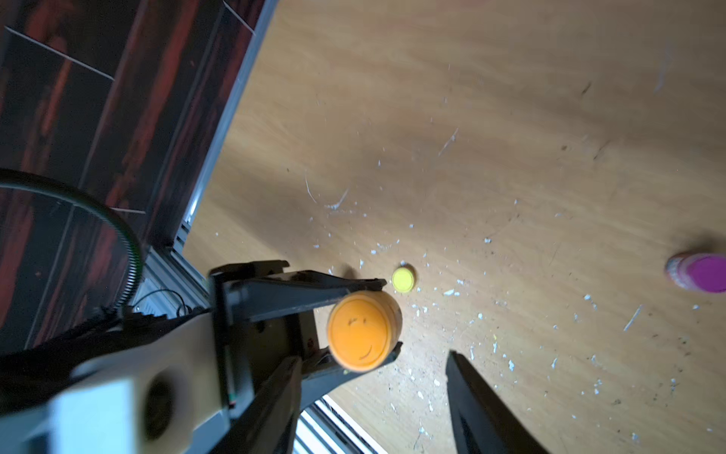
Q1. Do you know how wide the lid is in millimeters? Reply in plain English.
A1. The lid measures 31 millimeters across.

